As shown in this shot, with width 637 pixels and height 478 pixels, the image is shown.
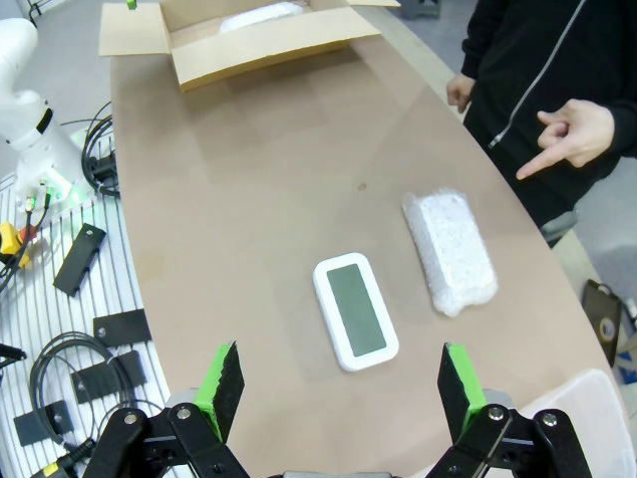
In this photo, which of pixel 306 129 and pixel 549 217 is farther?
pixel 549 217

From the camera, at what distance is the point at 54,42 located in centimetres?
228.2

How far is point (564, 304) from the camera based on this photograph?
0.471 meters

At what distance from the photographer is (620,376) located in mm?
1244

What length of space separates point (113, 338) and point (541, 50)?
880 millimetres

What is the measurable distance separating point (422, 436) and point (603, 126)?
1.549 ft

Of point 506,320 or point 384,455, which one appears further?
point 506,320

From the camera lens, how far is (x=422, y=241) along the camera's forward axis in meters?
0.477

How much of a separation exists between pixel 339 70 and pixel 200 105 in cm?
27.6

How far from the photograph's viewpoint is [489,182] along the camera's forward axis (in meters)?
0.561

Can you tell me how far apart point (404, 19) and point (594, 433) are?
2.683 metres

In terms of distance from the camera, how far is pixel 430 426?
0.400 m

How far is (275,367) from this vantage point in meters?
0.430

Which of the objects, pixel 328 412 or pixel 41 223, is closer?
pixel 328 412

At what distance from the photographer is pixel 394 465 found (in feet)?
1.243

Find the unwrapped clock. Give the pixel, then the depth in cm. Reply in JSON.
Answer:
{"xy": [356, 311], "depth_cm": 41.6}

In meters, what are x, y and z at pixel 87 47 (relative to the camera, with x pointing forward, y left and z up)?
(2.189, 1.818, 1.523)

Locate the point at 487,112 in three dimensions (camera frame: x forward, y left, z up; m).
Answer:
(0.645, -0.335, 0.252)
